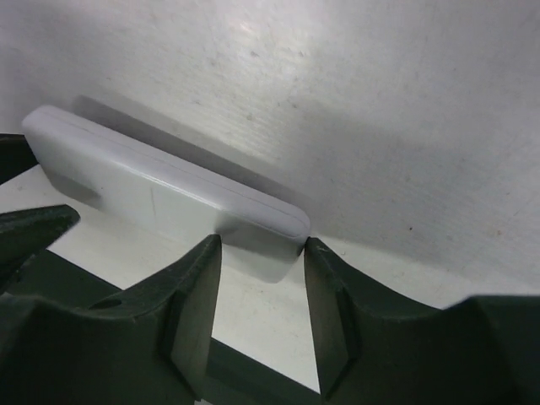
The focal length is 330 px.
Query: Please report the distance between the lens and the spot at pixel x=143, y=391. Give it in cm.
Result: 6.5cm
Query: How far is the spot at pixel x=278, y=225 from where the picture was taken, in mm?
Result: 135mm
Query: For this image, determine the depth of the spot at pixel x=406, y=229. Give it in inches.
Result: 5.5in
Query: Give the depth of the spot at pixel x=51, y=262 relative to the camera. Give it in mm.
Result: 290mm
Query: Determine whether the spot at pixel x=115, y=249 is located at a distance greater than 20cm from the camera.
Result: yes
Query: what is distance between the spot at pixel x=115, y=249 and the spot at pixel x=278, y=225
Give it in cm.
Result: 15.6cm
